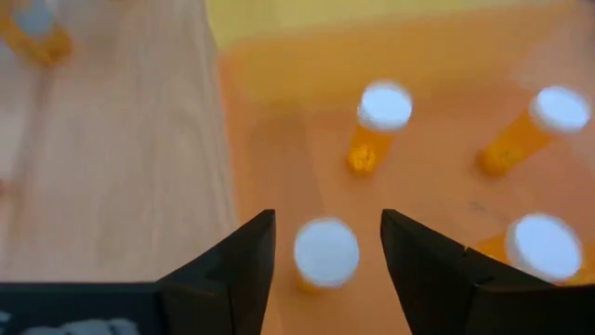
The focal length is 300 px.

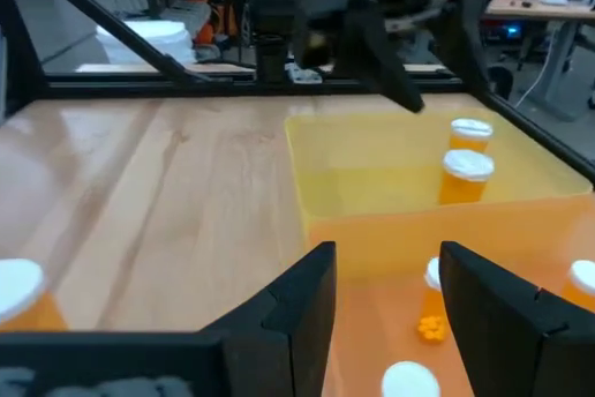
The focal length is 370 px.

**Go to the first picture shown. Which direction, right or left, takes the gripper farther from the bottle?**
left

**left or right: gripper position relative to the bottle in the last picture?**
left

